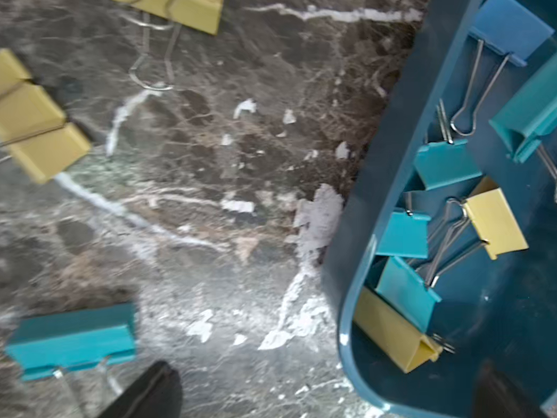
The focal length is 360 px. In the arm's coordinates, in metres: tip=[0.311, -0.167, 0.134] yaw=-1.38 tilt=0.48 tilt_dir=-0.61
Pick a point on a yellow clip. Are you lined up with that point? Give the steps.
Yellow clip: pixel (485, 207)
Going straight down, the gripper lands at: (252, 243)
Gap right in the image: about 0.148 m
Gap up in the image: about 0.012 m
Image right, in the arm's axes = (cos(yaw), sin(yaw)) = (cos(-1.38), sin(-1.38)) = (0.190, -0.982)
Image up, in the arm's axes = (-sin(yaw), cos(yaw)) = (0.982, 0.190)
Move = gap right * image right + gap up * image up = 0.148 * (0.190, -0.982) + 0.012 * (0.982, 0.190) = (0.040, -0.143) m
Goal = tip + move = (0.311, -0.167) + (0.040, -0.143) = (0.351, -0.310) m
Length of the move = sqrt(0.040^2 + (-0.143)^2) = 0.148 m
Lined up (within 0.02 m)? 0.148 >= 0.02, so no
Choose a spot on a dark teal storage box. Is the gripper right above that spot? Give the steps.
Dark teal storage box: pixel (521, 309)
Going straight down, the gripper lands at: (252, 243)
Gap right in the image: about 0.169 m
Gap up in the image: about -0.050 m
Image right, in the arm's axes = (cos(yaw), sin(yaw)) = (cos(-1.38), sin(-1.38)) = (0.190, -0.982)
Image up, in the arm's axes = (-sin(yaw), cos(yaw)) = (0.982, 0.190)
Move = gap right * image right + gap up * image up = 0.169 * (0.190, -0.982) + (-0.050) * (0.982, 0.190) = (-0.017, -0.175) m
Goal = tip + move = (0.311, -0.167) + (-0.017, -0.175) = (0.294, -0.342) m
Length of the move = sqrt((-0.017)^2 + (-0.175)^2) = 0.176 m
Lined up (within 0.02 m)? 0.176 >= 0.02, so no
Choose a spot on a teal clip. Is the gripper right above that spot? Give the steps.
Teal clip: pixel (74, 340)
Going straight down, the gripper lands at: (252, 243)
Gap right in the image: about -0.086 m
Gap up in the image: about -0.031 m
Image right, in the arm's axes = (cos(yaw), sin(yaw)) = (cos(-1.38), sin(-1.38)) = (0.190, -0.982)
Image up, in the arm's axes = (-sin(yaw), cos(yaw)) = (0.982, 0.190)
Move = gap right * image right + gap up * image up = -0.086 * (0.190, -0.982) + (-0.031) * (0.982, 0.190) = (-0.047, 0.079) m
Goal = tip + move = (0.311, -0.167) + (-0.047, 0.079) = (0.264, -0.088) m
Length of the move = sqrt((-0.047)^2 + 0.079^2) = 0.092 m
Lined up (within 0.02 m)? 0.092 >= 0.02, so no
